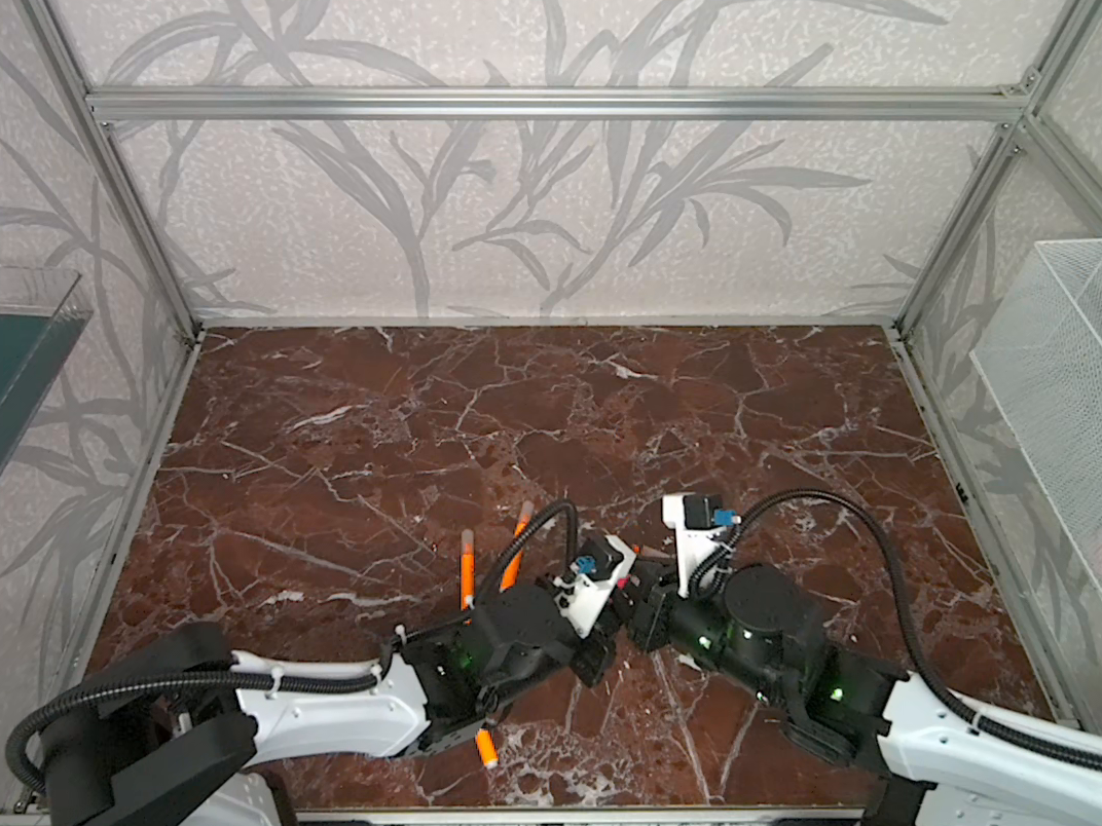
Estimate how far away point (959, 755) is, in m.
0.526
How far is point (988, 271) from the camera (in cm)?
109.4
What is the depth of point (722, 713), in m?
0.853
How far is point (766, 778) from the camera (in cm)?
80.9
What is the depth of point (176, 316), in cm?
122.8
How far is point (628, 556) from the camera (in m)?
0.692
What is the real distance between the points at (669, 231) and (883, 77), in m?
0.339
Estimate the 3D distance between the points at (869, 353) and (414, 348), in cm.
72.6
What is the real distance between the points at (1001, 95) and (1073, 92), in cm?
7.5
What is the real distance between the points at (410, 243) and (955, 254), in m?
0.823
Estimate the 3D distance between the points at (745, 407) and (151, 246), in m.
0.912
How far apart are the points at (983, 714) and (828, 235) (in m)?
0.801
